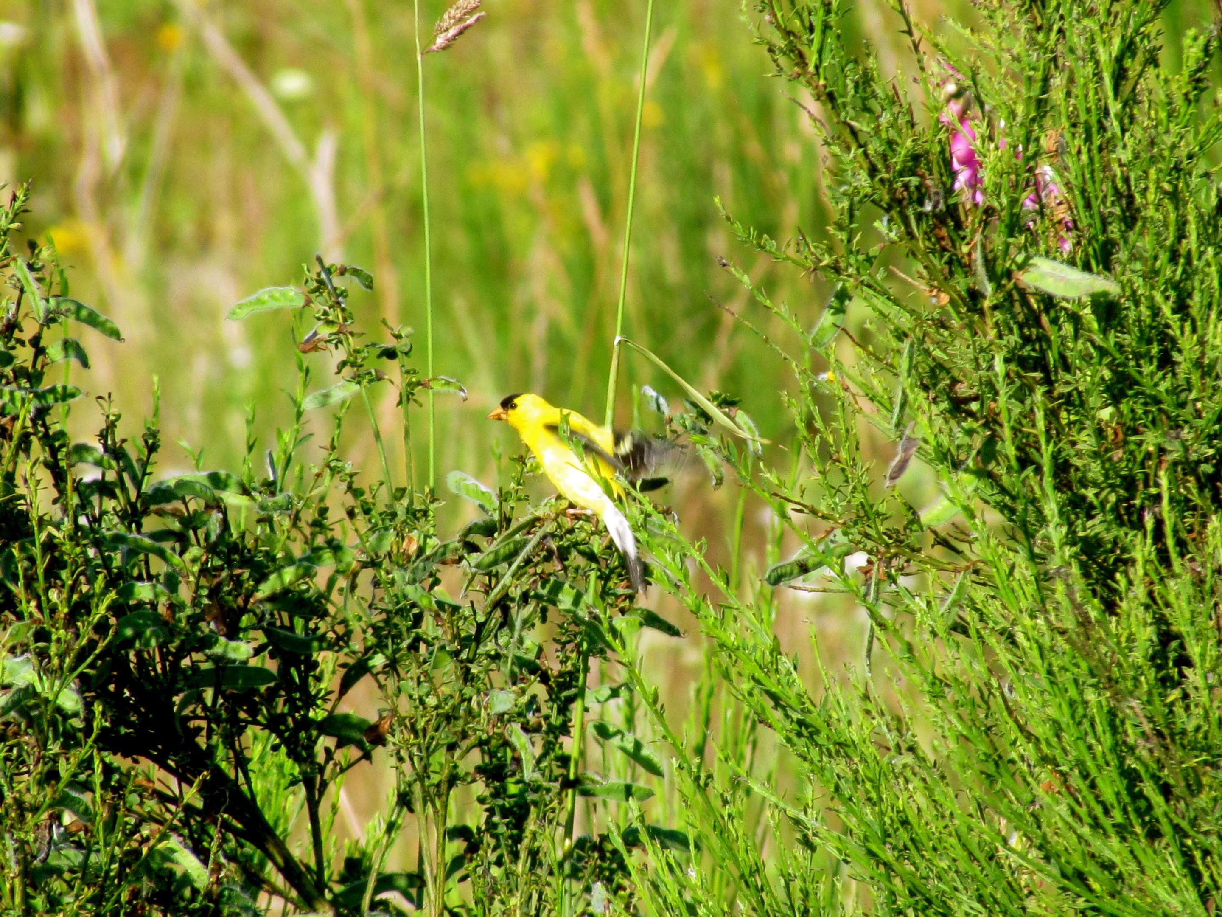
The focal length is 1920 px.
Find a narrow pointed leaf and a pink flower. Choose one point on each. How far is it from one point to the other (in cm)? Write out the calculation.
Narrow pointed leaf: at (692, 392), depth: about 86.3 cm
Pink flower: at (962, 139), depth: about 94.3 cm
Difference across the image: about 18.6 cm
Depth difference = 94.3 - 86.3 = 8.0 cm
Total distance = sqrt(difference across the image^2 + depth difference^2) = sqrt(18.6^2 + 8.0^2) = 20.2 cm
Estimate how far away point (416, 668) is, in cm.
89.5
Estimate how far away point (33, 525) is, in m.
0.85
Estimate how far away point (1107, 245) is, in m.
0.84
